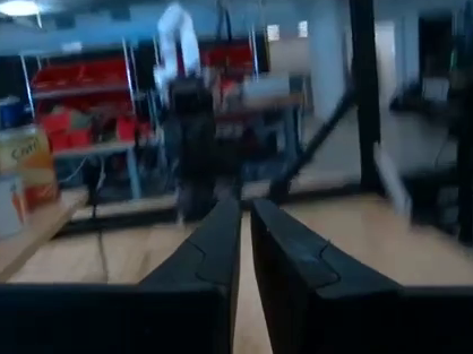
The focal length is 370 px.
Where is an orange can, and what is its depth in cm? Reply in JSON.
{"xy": [18, 145], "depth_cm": 44.6}
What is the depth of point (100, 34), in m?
4.780
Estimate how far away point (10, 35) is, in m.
4.689
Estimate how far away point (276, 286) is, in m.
0.081
